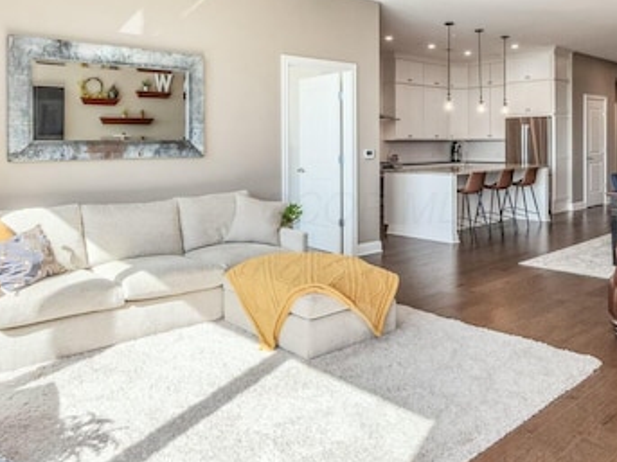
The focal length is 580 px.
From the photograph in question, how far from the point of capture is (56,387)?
128 inches

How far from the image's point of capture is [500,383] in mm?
2970

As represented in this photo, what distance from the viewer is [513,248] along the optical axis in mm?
6717

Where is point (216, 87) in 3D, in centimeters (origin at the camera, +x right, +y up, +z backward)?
(-82, 133, -541)

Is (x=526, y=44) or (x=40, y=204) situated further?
(x=526, y=44)

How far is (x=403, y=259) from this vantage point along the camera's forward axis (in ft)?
20.6

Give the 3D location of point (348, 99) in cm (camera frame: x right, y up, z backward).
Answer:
(45, 142, -618)

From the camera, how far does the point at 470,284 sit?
508 centimetres

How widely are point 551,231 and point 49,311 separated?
6637 mm

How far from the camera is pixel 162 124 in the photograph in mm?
5144

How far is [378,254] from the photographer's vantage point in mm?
6622

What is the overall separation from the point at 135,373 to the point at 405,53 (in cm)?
776

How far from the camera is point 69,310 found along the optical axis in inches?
144

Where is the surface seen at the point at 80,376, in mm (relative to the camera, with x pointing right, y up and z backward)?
(-1232, -794, -3390)

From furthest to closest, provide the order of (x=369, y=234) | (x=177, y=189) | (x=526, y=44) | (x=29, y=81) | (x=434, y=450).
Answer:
(x=526, y=44)
(x=369, y=234)
(x=177, y=189)
(x=29, y=81)
(x=434, y=450)

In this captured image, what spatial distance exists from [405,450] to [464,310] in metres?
2.11

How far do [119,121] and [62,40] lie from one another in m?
0.73

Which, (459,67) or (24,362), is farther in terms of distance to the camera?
(459,67)

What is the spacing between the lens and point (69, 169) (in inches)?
187

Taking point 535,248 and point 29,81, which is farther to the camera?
point 535,248

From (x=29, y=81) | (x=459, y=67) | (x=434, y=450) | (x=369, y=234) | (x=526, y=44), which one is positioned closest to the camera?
(x=434, y=450)

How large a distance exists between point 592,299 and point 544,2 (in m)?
3.78

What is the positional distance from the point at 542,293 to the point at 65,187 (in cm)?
393
